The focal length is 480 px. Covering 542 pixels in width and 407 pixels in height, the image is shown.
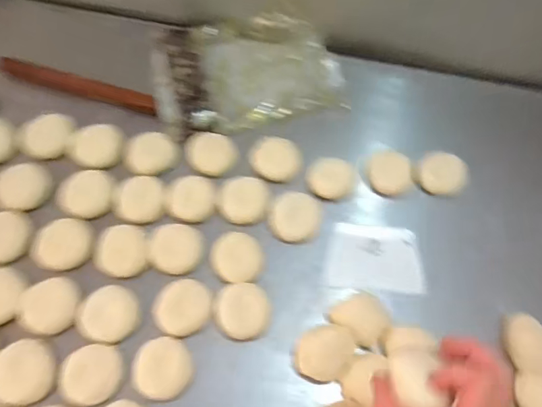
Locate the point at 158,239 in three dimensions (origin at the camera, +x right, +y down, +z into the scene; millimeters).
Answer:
(-148, 48, 628)

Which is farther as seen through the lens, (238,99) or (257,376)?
(238,99)

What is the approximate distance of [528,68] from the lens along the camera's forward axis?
757 millimetres

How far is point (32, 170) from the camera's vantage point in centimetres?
67.6

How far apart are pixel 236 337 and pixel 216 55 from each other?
44.6cm

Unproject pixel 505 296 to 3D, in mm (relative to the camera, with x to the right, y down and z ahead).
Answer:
(334, 132, 679)

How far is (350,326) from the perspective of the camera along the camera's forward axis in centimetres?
58.5

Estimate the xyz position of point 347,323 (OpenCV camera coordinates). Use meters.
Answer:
(0.094, 0.147, 0.585)

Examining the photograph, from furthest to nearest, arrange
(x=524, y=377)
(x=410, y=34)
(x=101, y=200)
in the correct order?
(x=410, y=34), (x=101, y=200), (x=524, y=377)

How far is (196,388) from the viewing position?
561mm

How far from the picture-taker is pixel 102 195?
649 millimetres

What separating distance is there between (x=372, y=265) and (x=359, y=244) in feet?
0.111

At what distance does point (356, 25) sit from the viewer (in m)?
0.845

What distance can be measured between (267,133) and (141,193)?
0.211 m

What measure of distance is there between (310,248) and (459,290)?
9.96 inches

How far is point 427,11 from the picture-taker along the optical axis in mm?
806

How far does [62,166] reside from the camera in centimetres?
69.8

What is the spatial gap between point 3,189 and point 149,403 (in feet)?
1.166

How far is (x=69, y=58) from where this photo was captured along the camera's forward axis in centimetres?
95.5

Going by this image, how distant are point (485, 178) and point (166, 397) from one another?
647 millimetres

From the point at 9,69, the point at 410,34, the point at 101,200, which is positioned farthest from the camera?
the point at 410,34

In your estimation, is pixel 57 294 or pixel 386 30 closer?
pixel 57 294

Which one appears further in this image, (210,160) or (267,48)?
(267,48)
